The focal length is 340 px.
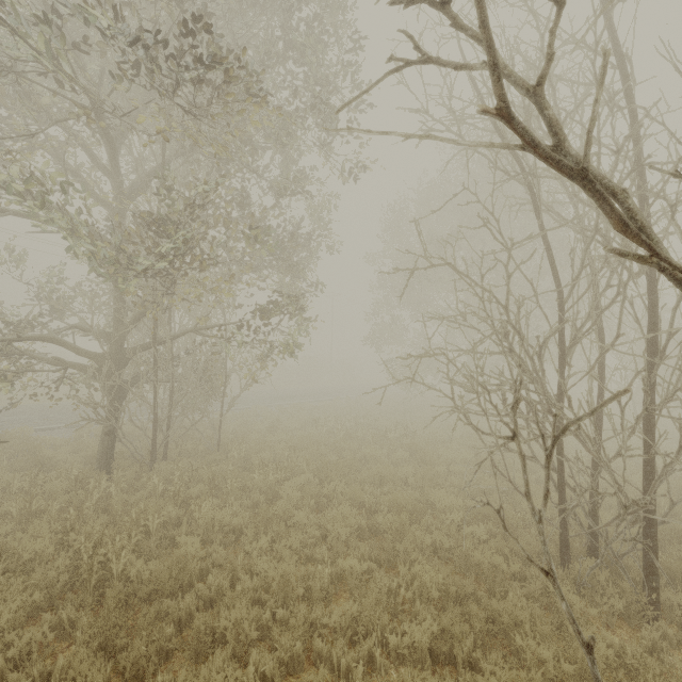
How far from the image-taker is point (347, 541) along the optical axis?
630 centimetres

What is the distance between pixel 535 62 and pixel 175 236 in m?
7.88

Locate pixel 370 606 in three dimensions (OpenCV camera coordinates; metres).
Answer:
(0.38, 3.41, 4.37)

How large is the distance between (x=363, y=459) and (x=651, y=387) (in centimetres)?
830

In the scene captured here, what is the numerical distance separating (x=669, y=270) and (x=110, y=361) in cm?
997

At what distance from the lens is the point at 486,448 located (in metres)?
5.97

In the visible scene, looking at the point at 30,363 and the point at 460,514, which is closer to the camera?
the point at 460,514

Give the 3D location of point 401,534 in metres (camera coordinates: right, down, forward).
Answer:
(1.09, 3.51, 6.18)

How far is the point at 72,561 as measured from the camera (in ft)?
17.2

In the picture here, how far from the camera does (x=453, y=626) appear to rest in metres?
4.11

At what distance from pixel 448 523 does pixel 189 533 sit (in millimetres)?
4975

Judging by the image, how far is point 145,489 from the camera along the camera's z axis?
7.95 meters

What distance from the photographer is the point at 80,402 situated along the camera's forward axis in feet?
27.5

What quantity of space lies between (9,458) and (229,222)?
1028 centimetres

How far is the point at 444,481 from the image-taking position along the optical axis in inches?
371

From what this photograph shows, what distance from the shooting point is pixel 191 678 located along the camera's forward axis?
11.4 ft

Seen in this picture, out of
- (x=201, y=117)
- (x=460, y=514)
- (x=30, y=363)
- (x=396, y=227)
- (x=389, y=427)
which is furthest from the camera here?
(x=396, y=227)

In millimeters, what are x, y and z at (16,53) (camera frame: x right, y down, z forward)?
(-4717, -4175, 4957)

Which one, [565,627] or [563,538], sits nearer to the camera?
[565,627]

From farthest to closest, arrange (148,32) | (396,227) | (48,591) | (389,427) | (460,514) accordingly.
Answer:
(396,227) → (389,427) → (460,514) → (48,591) → (148,32)

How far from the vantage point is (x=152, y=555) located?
5.71 m

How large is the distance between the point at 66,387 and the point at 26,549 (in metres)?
26.5

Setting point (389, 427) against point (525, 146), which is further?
point (389, 427)
